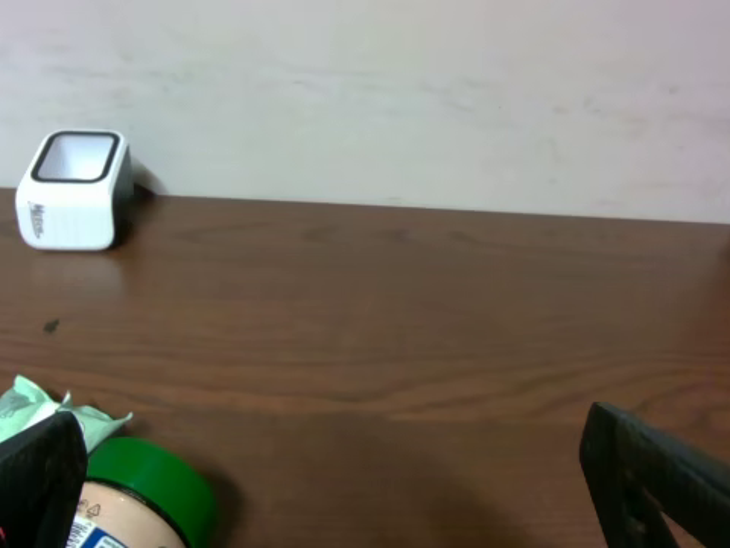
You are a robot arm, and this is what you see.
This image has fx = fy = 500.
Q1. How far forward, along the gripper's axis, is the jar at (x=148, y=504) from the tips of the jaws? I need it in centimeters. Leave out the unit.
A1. 6.7

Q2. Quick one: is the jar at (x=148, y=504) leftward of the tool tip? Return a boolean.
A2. true

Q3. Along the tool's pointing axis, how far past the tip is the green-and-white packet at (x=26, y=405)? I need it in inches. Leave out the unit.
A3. 5.7

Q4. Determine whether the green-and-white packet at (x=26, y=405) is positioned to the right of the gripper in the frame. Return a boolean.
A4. false

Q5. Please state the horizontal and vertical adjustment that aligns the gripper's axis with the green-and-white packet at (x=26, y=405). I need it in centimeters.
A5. left by 16.7, then down by 11.1

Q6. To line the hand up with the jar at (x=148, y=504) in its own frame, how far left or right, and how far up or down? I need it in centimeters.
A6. left by 7.0, then down by 9.4

